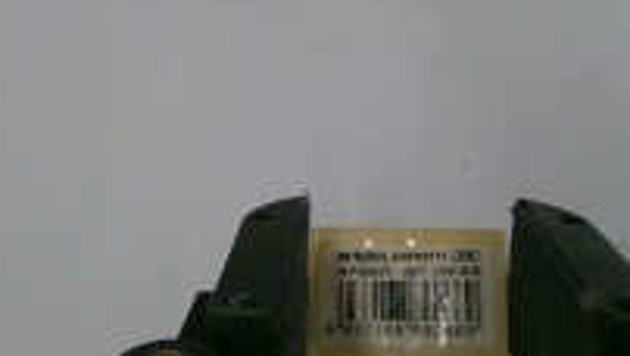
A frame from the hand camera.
Find the distance between the spot at pixel x=341, y=220 and the camera. Answer in millimeters. Use a full sentence.
Looking through the camera, the spot at pixel x=341, y=220 is about 174 mm away.
What's the distance to the printed barcode label @ x=407, y=298 from the camera position in millimeters? Use a full sentence.
Judging by eye, the printed barcode label @ x=407, y=298 is 87 mm from the camera.
I want to know how far the spot at pixel x=407, y=17 is from the camera. Answer in millimeters. Use a full sentence.
The spot at pixel x=407, y=17 has a depth from the camera of 196 mm.
Which is closest to the camera between the spot at pixel x=587, y=326 and the spot at pixel x=260, y=110? Use a full sentence.
The spot at pixel x=587, y=326 and the spot at pixel x=260, y=110 differ in depth, and the closer of them is the spot at pixel x=587, y=326.
What's the z-distance of the spot at pixel x=145, y=170 from the camera in millimeters? Use a full sentence.
Looking through the camera, the spot at pixel x=145, y=170 is about 182 mm away.
Where along the depth axis is the spot at pixel x=350, y=1, counting from the camera in millimeters? Use a full sentence.
Measured from the camera, the spot at pixel x=350, y=1 is 200 mm away.
Q: distance between the printed barcode label @ x=407, y=298 and the spot at pixel x=569, y=64 in millimeters? Use a full sentence.
In the real scene, the printed barcode label @ x=407, y=298 and the spot at pixel x=569, y=64 are separated by 126 mm, point to point.
